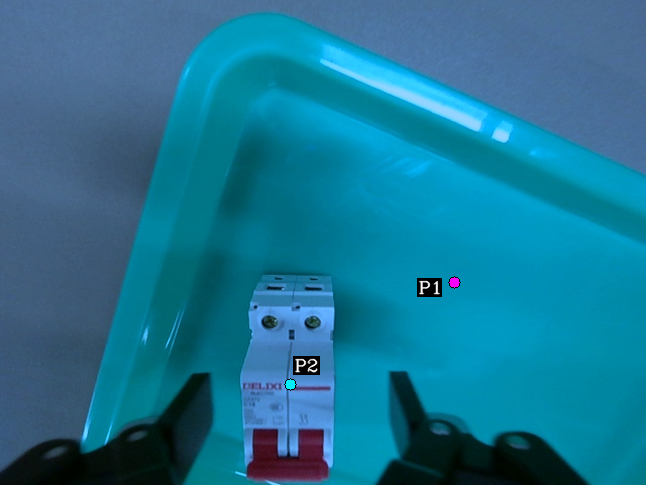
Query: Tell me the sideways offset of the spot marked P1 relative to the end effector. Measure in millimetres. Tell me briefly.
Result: 78 millimeters to the right or so.
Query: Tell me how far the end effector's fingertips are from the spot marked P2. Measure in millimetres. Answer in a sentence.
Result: It measures 22 millimeters.
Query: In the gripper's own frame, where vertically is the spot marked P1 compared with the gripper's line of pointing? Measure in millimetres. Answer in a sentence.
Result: Go 35 millimeters up.
